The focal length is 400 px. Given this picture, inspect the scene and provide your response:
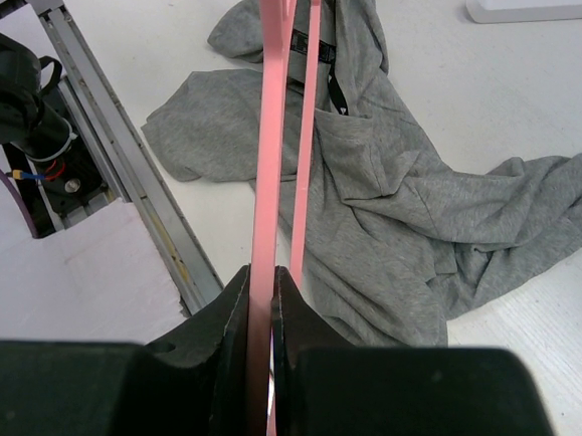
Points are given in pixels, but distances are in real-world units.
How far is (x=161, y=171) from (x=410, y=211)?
0.29 m

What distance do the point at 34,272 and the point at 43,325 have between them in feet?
0.22

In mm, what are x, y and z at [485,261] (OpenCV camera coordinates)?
(177, 40, 361)

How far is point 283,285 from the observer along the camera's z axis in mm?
117

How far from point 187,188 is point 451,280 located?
11.69 inches

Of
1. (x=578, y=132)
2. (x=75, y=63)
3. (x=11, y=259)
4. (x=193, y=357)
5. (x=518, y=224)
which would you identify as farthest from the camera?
(x=75, y=63)

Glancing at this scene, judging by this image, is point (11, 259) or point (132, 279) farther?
point (11, 259)

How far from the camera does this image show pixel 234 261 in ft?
1.34

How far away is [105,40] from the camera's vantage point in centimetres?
57.1

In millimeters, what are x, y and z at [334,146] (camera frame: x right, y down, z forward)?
(40, -67, 370)

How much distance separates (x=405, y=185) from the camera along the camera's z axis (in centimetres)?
35.9

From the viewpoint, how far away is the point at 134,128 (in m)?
0.50

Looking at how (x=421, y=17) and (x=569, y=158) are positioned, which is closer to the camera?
(x=569, y=158)

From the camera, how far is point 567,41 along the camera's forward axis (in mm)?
461

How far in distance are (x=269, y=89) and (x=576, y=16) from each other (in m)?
0.52

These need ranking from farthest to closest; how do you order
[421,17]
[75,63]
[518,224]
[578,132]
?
1. [75,63]
2. [421,17]
3. [578,132]
4. [518,224]

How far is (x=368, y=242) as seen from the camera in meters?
0.35

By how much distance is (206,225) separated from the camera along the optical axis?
0.43m

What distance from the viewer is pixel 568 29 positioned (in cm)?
46.8

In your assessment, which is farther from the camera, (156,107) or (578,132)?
(156,107)

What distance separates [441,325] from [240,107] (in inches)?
11.58

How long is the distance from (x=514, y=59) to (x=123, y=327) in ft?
1.73

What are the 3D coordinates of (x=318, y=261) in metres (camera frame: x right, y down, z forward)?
(0.025, 0.040, 0.359)
